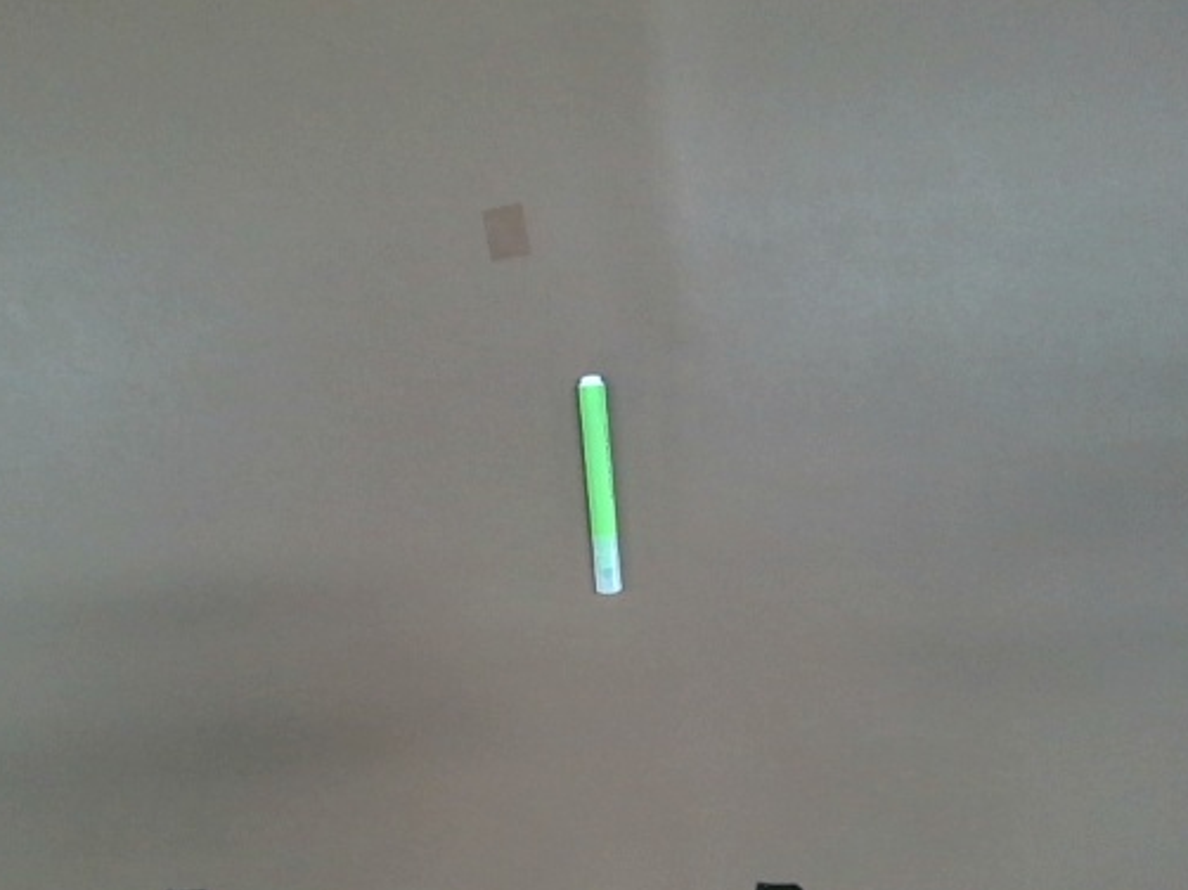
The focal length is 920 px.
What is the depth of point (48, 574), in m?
0.574
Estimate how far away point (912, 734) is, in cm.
59.0
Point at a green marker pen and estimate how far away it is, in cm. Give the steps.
Position in the image: (592, 387)
Edges: (591, 374), (608, 592)
Size in the image = sqrt((608 - 591)**2 + (592 - 374)**2) = 219 px
Real size ~ 13.3 cm
Distance = focal length * real size / size in the image = 920 * 13.3 / 219 = 55.9 cm
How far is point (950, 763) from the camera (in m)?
0.593
